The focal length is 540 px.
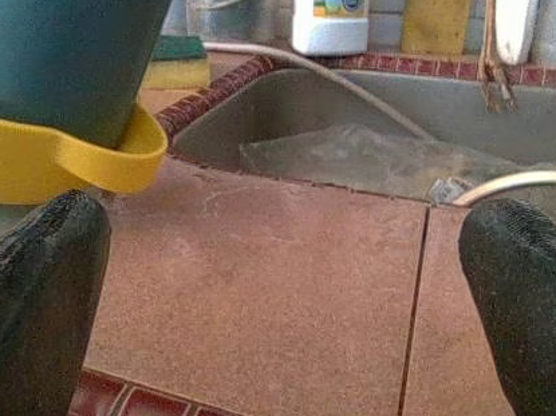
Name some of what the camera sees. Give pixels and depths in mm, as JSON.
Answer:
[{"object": "mug", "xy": [44, 19], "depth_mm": 163}]

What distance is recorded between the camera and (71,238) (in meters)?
0.08

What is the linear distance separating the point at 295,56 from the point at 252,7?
67mm

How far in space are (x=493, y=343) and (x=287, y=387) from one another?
0.07m

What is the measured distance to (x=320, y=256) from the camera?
0.21 metres

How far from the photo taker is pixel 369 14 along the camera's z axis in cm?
59.4

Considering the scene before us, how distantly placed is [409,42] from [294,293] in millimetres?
455

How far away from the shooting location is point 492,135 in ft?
1.74

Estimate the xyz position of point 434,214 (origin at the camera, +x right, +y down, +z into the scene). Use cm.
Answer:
(6.7, 0.3, 24.0)

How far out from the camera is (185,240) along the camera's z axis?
0.21 meters

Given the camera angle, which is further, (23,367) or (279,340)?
(279,340)

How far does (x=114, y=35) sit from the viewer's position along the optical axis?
0.568 feet

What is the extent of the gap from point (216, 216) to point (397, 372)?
0.348 feet

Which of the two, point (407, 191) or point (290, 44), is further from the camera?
point (290, 44)

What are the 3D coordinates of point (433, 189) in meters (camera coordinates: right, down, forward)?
(0.136, -0.017, 0.487)

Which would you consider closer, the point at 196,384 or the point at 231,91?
the point at 196,384

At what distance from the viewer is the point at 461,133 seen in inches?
21.13

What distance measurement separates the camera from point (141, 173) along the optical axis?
0.639 ft
